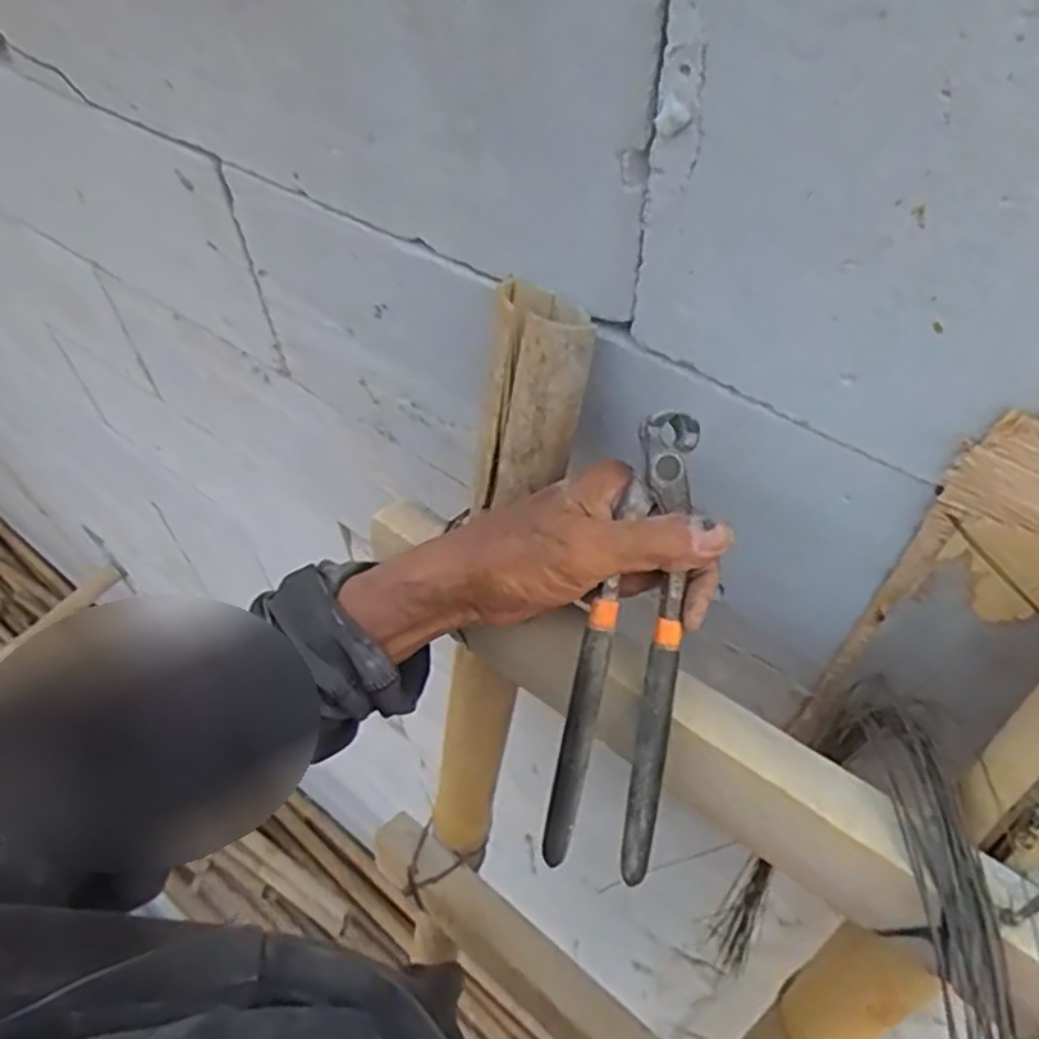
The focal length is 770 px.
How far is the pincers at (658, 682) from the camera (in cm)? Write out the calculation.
Opposite edges: (700, 428), (622, 877)
Real size ≈ 21.7 cm
Size in pixels = sqrt((700 - 622)^2 + (877 - 428)^2) = 456 px
Depth = focal length * real size / size in pixels = 770 * 21.7 / 456 = 36.6 cm
